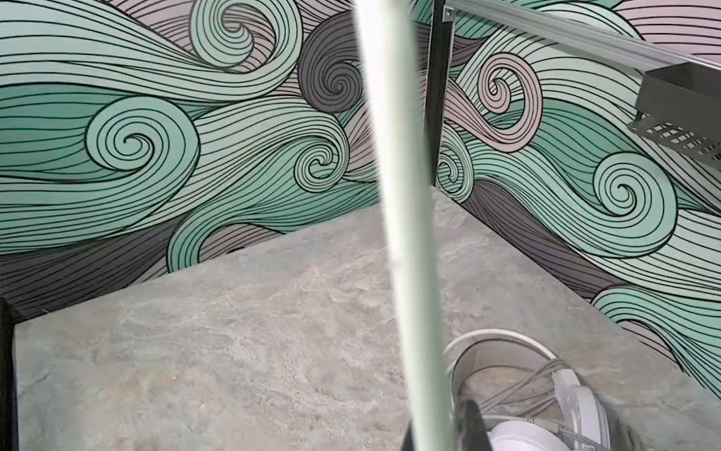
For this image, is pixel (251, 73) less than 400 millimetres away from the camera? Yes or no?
No.
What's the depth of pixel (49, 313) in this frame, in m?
0.786 metres.
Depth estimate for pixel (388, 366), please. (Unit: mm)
629 millimetres.
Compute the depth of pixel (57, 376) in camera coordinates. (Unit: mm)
639 millimetres.
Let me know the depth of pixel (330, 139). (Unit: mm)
879 millimetres.
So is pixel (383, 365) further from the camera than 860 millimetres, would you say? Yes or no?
No.
